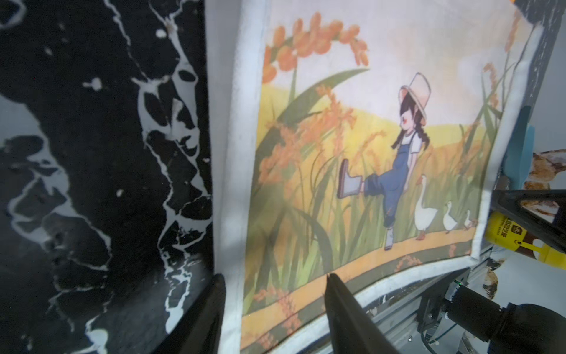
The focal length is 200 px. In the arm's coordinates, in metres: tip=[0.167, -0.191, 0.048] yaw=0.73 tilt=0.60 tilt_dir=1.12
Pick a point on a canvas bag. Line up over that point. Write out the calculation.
Canvas bag: pixel (367, 154)
Spot straight below the gripper: (249, 249)
Offset right in the image ≈ 0.081 m
Offset up in the image ≈ 0.051 m
Image right, in the arm's axes = (cos(yaw), sin(yaw)) = (cos(0.73), sin(0.73)) = (0.745, 0.667)
Image up, in the arm's axes = (-sin(yaw), cos(yaw)) = (-0.667, 0.745)
Move = offset right * image right + offset up * image up = 0.081 * (0.745, 0.667) + 0.051 * (-0.667, 0.745) = (0.026, 0.092) m
Target = tip + move = (0.167, -0.191) + (0.026, 0.092) = (0.193, -0.099) m
Distance to move = sqrt(0.026^2 + 0.092^2) = 0.096 m
Lined up to begin with (within 0.02 m)? 0.096 >= 0.02, so no
